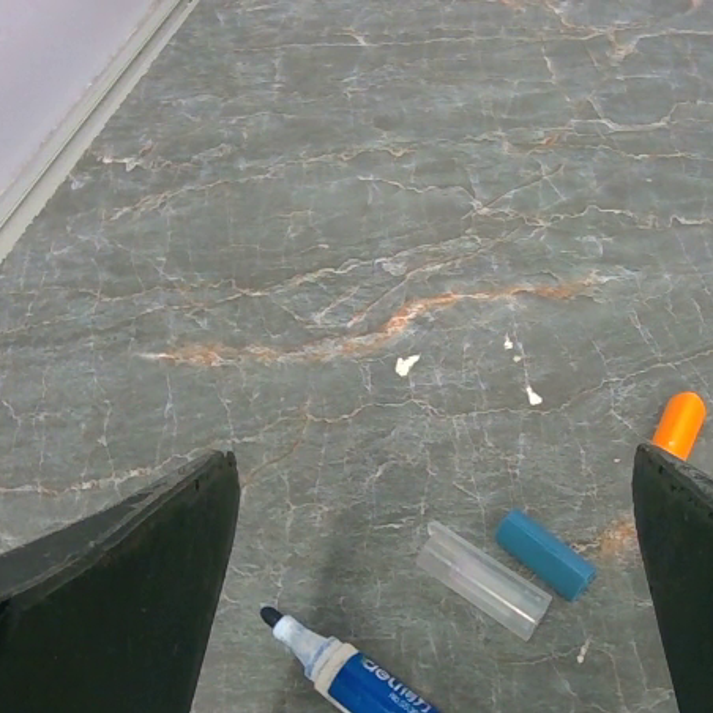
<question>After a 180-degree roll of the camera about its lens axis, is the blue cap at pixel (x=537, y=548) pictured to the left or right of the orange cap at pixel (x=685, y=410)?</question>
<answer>right</answer>
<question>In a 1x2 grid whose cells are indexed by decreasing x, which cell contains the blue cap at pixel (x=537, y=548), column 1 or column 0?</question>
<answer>column 0</answer>
